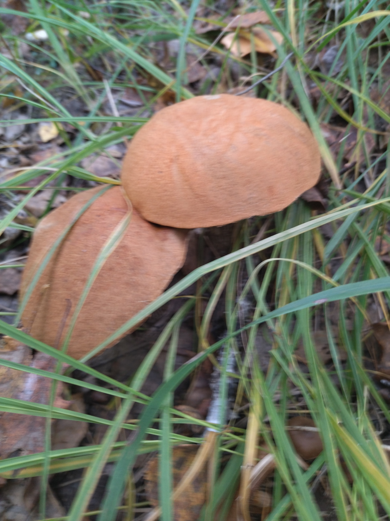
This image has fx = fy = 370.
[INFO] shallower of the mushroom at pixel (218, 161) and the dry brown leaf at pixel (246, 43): the mushroom
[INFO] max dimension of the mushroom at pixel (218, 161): 0.11 m
